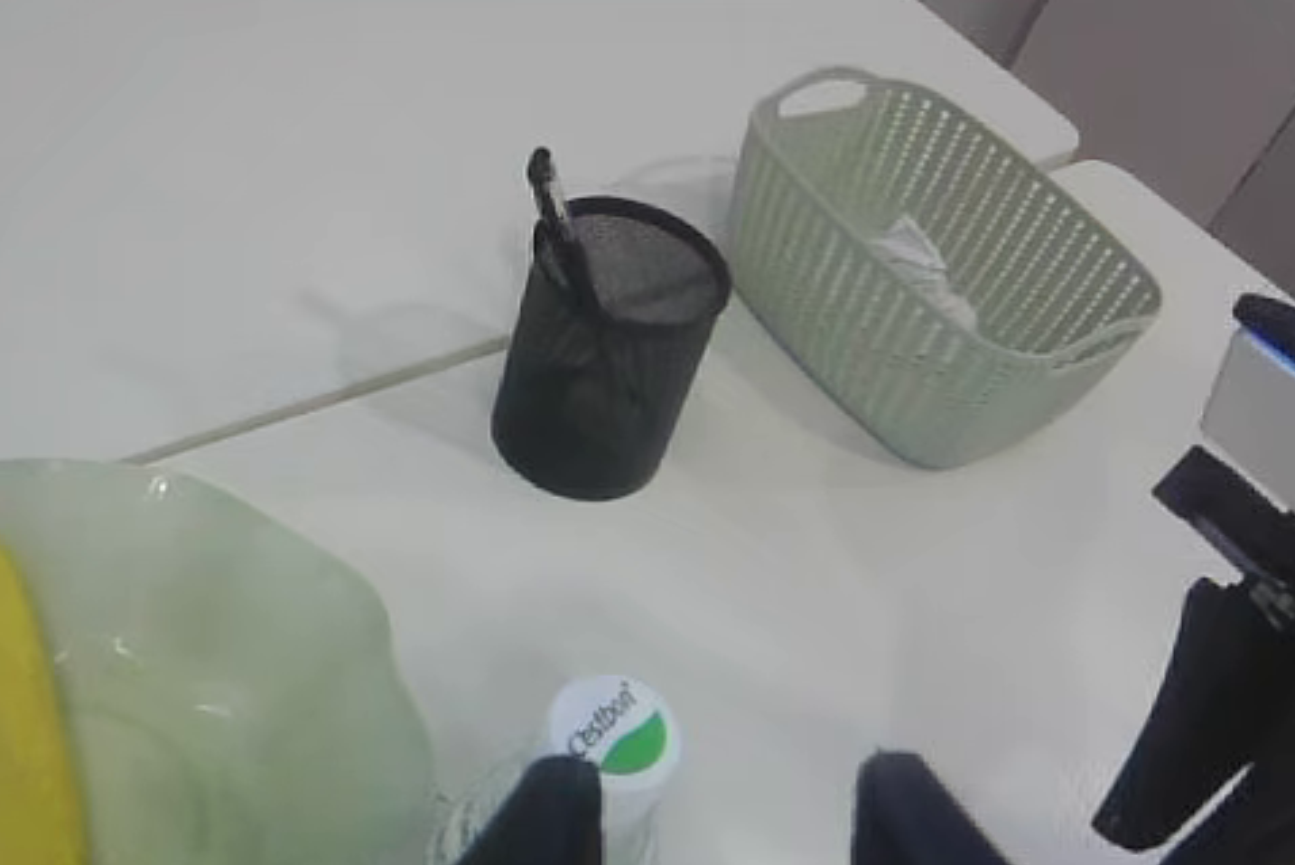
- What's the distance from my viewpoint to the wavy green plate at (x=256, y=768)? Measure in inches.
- 17.6 in
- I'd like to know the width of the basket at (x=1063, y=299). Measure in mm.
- 216 mm
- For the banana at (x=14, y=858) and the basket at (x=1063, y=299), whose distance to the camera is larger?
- the basket
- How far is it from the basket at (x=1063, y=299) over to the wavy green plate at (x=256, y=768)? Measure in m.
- 0.482 m
